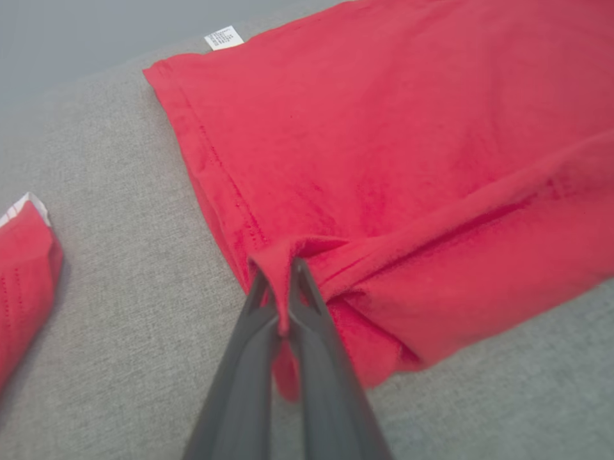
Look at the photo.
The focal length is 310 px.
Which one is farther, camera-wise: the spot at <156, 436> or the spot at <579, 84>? the spot at <579, 84>
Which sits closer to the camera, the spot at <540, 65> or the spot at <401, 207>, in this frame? the spot at <401, 207>
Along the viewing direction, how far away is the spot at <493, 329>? 0.119 m
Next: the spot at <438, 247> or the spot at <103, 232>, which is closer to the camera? the spot at <438, 247>
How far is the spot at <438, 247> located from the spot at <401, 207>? 0.026 m
